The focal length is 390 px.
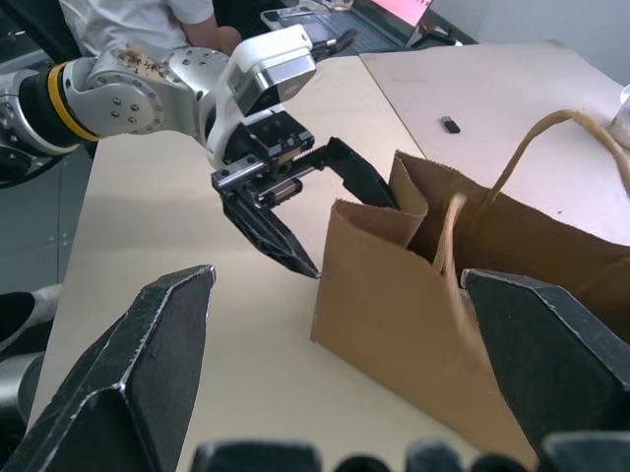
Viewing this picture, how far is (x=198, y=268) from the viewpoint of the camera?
9.6 cm

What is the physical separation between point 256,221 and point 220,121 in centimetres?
7.0

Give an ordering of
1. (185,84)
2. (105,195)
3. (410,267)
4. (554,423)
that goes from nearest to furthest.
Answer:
(554,423)
(410,267)
(185,84)
(105,195)

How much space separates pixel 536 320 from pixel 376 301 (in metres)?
0.14

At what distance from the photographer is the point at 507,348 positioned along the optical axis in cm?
8.3

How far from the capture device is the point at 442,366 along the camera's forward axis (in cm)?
21.8

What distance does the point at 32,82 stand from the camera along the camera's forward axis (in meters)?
0.27

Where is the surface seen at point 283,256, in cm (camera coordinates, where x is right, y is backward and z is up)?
(-1.4, -22.0, -1.1)

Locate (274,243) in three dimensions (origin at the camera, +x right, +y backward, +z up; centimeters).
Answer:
(-2.0, -21.9, -0.4)

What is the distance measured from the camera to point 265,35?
0.21m

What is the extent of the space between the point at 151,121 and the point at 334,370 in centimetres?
22.4

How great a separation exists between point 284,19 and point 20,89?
623 mm

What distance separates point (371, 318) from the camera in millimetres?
230

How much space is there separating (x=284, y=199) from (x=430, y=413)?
176 millimetres

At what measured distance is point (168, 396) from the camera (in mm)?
70

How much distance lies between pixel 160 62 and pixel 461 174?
21.5 centimetres

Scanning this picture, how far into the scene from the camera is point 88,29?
2.679 ft

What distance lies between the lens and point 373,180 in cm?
25.1

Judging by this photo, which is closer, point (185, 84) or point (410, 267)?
point (410, 267)

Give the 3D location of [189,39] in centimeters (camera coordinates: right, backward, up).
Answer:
(-26.5, -85.1, 43.6)

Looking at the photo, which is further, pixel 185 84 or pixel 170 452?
pixel 185 84

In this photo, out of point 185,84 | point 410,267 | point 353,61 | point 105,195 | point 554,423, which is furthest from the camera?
point 353,61

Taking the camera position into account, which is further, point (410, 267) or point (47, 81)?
point (47, 81)
